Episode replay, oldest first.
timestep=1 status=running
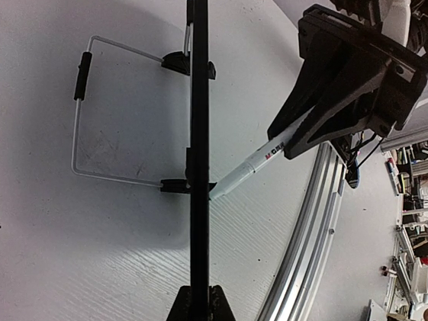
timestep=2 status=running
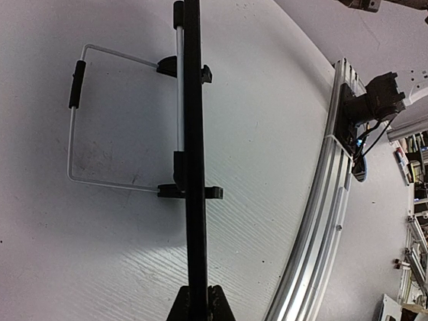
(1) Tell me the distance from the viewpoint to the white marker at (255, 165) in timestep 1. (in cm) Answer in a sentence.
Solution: The white marker at (255, 165) in timestep 1 sits about 14.6 cm away.
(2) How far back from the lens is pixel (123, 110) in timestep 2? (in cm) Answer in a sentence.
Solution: It's 27.7 cm away.
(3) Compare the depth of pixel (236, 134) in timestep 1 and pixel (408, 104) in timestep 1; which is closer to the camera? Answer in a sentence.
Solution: The nearer one is pixel (408, 104) in timestep 1.
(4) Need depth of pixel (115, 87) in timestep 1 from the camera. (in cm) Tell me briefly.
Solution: 27.1 cm, roughly.
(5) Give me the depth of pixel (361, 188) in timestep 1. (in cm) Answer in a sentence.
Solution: The depth is 58.2 cm.
